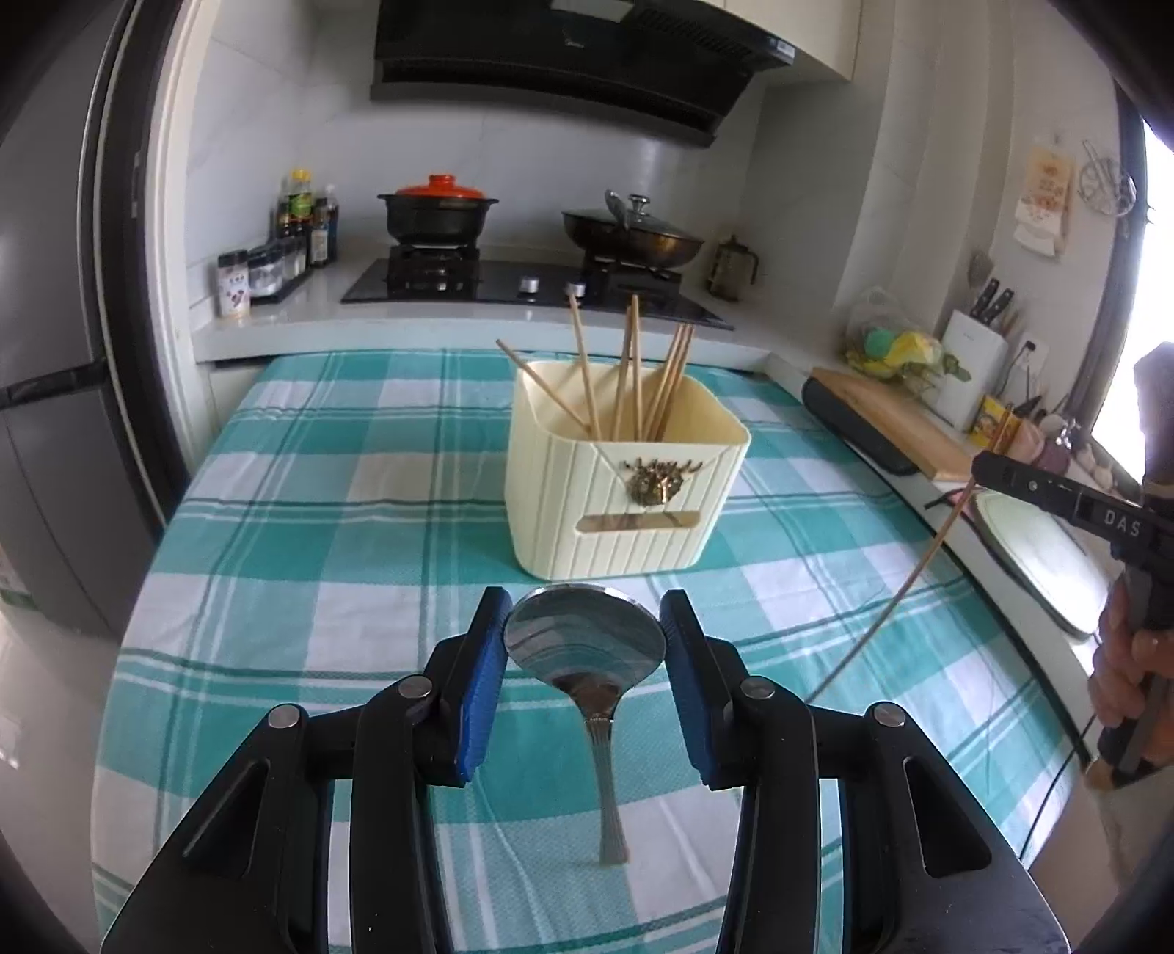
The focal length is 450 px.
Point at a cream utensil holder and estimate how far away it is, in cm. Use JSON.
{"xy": [577, 518], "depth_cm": 30.4}
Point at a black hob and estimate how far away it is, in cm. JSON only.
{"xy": [413, 273], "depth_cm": 75.6}
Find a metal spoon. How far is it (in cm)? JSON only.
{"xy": [588, 641], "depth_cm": 10.7}
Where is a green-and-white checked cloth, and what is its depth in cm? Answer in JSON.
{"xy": [340, 534], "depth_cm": 33.2}
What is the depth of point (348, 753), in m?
0.064
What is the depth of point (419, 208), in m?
0.690
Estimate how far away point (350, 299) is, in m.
0.637
